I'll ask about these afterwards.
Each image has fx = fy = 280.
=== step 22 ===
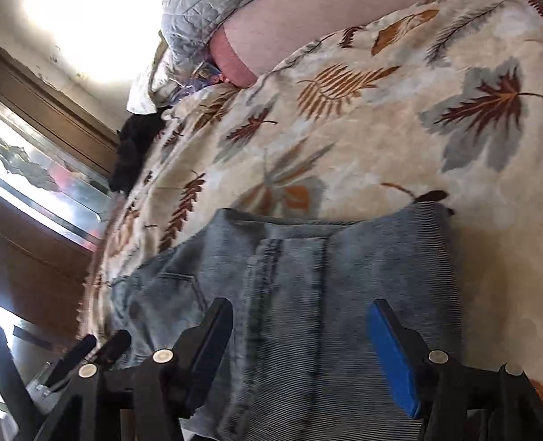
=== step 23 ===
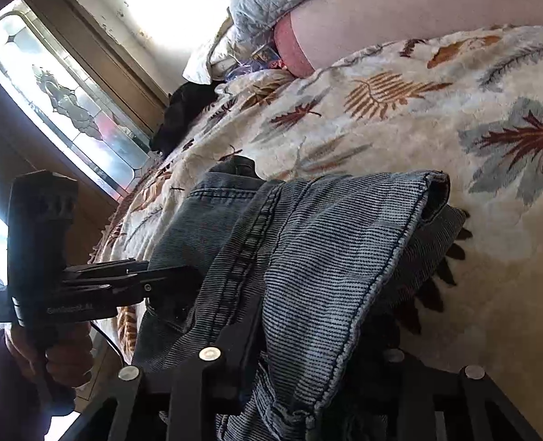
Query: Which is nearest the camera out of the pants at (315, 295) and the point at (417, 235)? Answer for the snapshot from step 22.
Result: The point at (417, 235).
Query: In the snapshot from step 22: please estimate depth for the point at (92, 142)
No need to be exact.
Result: Approximately 114 cm.
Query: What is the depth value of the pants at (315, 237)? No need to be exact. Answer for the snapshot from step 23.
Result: Approximately 11 cm.
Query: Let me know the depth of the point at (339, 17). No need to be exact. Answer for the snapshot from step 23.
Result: Approximately 48 cm.
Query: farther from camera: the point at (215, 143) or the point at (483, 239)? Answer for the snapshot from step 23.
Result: The point at (215, 143).
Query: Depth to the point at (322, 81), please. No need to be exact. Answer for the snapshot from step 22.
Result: Approximately 39 cm.
